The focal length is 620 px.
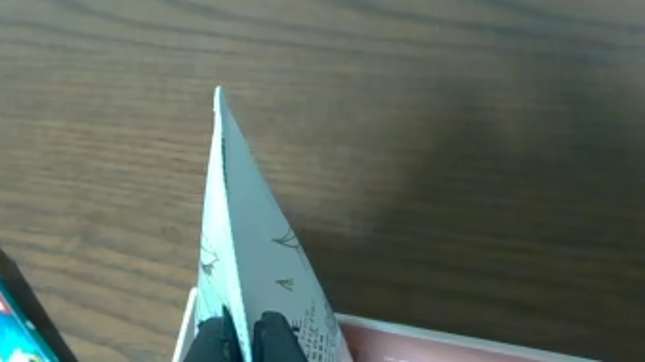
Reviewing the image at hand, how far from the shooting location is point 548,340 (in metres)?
0.291

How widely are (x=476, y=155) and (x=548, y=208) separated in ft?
0.138

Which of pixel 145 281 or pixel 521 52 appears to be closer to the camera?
pixel 145 281

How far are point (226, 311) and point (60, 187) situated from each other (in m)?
0.285

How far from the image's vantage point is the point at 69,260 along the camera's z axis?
326mm

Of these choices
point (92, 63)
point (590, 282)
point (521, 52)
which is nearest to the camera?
point (590, 282)

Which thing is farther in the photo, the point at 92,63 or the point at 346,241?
the point at 92,63

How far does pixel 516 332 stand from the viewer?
293 mm

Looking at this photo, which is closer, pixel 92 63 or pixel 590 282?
pixel 590 282

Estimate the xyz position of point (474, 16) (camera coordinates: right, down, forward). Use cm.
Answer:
(8.5, -9.4, 35.7)

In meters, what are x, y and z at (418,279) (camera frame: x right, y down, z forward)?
(0.045, 0.046, 0.306)

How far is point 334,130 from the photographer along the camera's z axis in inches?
13.36

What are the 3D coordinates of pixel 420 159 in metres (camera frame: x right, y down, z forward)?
(0.050, -0.012, 0.329)

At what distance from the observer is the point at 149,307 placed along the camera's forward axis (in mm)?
312

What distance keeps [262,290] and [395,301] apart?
8.18 inches

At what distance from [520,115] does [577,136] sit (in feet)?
0.094

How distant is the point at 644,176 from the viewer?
12.38 inches

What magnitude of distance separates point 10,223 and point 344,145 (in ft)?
0.638

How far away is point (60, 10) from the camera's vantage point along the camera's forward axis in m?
0.392

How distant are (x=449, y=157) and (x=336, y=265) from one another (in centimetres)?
8.1

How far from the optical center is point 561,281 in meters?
0.300

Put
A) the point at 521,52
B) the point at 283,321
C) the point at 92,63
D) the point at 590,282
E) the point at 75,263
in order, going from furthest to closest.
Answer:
the point at 92,63 > the point at 521,52 > the point at 75,263 > the point at 590,282 > the point at 283,321

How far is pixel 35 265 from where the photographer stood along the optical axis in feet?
1.071
